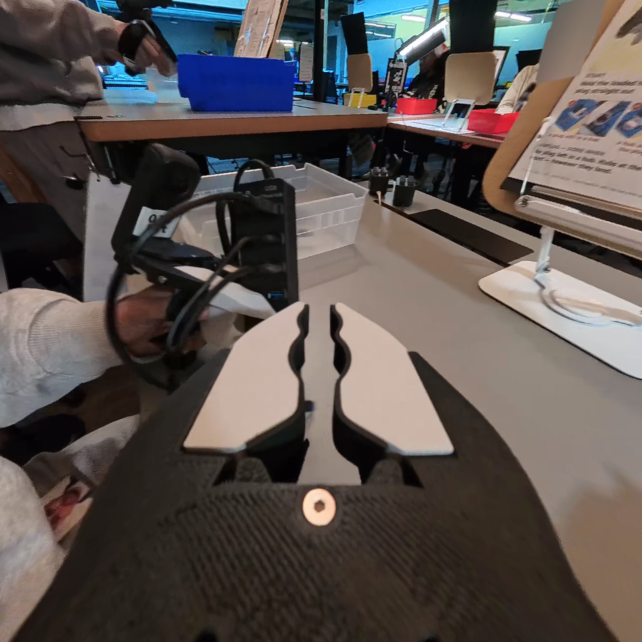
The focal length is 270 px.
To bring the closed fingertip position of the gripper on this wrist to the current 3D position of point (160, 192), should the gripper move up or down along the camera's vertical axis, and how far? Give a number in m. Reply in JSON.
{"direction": "up", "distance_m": 0.104}

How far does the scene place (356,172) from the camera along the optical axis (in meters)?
3.237

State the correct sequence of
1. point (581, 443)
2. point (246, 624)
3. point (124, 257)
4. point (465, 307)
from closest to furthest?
1. point (246, 624)
2. point (124, 257)
3. point (581, 443)
4. point (465, 307)

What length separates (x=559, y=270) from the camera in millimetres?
479

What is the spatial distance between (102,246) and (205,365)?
73.6 centimetres

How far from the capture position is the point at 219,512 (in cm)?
4.9

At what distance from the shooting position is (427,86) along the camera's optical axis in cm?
251.4

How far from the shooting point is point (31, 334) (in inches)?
9.72

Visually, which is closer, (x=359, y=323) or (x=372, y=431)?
(x=372, y=431)

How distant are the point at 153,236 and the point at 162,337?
0.096 m

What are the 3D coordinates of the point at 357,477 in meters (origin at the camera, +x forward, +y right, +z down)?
(0.225, 0.031, 0.131)

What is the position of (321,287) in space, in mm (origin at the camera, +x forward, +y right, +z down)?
(424, 1, -53)

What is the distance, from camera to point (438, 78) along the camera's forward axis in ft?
8.084

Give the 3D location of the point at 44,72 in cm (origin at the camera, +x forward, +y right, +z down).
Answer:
(67.8, -69.6, -62.6)

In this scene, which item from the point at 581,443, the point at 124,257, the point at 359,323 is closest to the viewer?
the point at 359,323

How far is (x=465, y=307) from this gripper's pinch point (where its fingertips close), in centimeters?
32.7

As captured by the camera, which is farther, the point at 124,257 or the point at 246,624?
the point at 124,257

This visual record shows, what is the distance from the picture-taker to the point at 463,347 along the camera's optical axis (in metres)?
0.337

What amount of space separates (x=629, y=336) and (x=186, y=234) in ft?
2.153

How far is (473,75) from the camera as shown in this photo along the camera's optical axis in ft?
5.088

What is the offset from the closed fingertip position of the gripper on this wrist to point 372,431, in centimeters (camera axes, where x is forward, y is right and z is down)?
(-7.7, 1.4, 3.5)

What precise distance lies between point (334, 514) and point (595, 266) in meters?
0.677

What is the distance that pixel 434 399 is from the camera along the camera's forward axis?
78 mm

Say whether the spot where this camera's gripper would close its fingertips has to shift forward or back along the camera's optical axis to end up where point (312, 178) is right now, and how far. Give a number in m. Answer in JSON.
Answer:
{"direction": "forward", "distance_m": 0.435}

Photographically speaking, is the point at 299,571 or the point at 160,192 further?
the point at 160,192

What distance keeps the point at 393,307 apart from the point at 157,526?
373 millimetres

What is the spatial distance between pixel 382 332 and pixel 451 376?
0.783 feet
